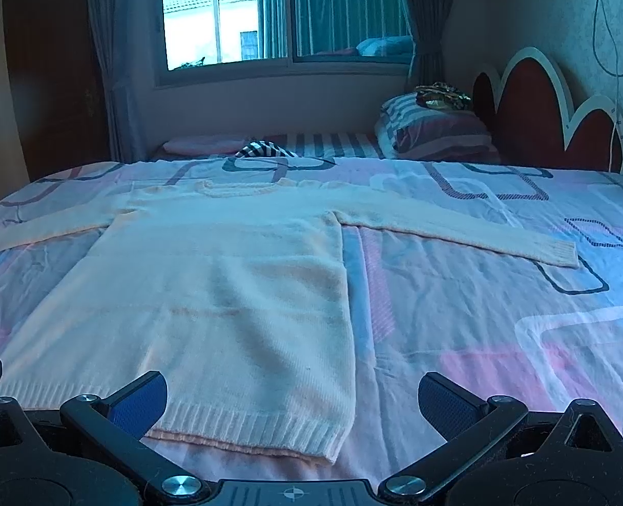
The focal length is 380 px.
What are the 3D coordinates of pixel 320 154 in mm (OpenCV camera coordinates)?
(49, -491, 1867)

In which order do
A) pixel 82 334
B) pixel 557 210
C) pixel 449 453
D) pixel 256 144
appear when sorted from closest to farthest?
pixel 449 453
pixel 82 334
pixel 557 210
pixel 256 144

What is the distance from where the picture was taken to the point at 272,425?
251 mm

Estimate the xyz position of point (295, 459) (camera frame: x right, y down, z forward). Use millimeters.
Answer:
(-10, 140, 233)

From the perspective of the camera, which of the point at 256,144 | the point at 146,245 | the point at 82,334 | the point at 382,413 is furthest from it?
the point at 256,144

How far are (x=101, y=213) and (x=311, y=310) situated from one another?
46.5cm

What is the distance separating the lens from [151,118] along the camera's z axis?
2.223 m

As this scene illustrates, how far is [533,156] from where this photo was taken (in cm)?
149.3

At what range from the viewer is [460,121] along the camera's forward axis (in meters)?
1.588

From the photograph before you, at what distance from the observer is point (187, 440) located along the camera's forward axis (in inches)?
9.57

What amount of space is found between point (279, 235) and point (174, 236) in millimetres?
153

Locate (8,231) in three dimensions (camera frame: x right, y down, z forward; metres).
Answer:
(-0.577, -0.054, 0.566)

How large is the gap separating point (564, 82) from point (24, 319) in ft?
5.881

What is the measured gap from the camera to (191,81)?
2.168 meters

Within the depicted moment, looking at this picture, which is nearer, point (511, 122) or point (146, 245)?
point (146, 245)

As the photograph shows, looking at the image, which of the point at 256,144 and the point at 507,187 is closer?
the point at 507,187

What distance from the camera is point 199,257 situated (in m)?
0.475

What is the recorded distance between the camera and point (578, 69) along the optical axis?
1152 mm

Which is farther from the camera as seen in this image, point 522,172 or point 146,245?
point 522,172

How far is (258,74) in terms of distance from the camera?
2.159 meters

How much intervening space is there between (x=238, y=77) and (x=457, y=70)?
1.345 meters

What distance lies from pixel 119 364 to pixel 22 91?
2.903 meters

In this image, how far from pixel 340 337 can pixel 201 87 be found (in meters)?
2.242
